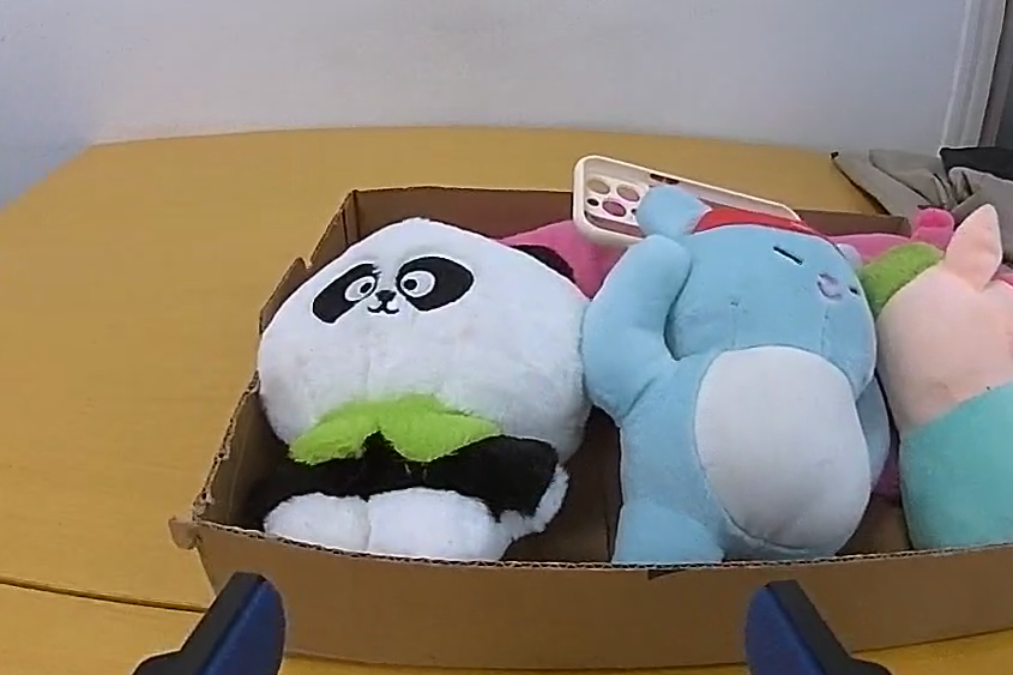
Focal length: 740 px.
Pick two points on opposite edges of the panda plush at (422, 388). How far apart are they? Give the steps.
True size ≈ 15.1 cm
Edges: (254, 373), (590, 403)
Size in pixels = √((590 − 254)² + (403 − 373)²) = 337 px
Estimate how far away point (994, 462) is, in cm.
28.3
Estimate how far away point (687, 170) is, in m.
0.835
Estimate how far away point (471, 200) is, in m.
0.523
